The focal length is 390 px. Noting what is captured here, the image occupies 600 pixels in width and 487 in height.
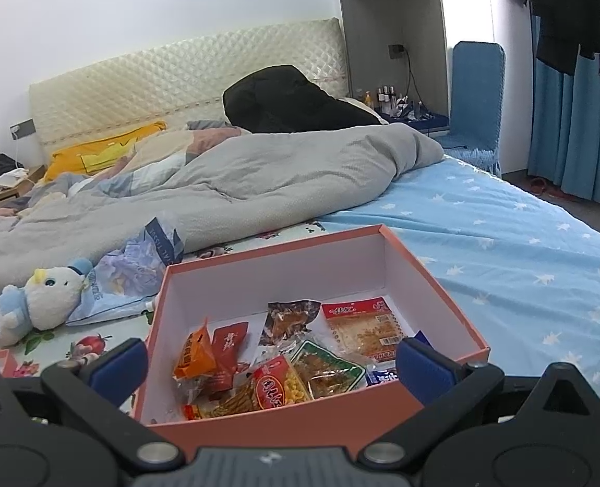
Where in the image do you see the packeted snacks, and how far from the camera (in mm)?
[276, 364], 430 mm

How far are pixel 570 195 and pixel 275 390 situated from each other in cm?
246.9

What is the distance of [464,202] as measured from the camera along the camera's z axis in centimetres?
90.5

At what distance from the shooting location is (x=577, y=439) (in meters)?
0.05

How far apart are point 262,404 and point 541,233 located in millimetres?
675

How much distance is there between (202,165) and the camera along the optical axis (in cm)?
107.1

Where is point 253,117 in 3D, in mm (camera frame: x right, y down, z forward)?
(-172, -479, 1405)

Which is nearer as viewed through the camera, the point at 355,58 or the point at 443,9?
the point at 443,9

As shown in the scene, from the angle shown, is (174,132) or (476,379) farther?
(174,132)

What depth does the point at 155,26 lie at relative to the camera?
1814 mm

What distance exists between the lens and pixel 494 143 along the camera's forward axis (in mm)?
1683

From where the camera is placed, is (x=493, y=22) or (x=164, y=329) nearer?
(x=164, y=329)

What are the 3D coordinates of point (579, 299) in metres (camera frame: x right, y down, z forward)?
(0.462, 0.089, 0.511)

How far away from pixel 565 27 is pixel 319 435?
1.57m

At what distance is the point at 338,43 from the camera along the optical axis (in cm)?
204.9

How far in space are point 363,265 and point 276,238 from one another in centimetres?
27.0

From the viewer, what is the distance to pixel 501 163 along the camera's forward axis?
7.250 feet

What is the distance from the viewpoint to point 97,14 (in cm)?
168.4
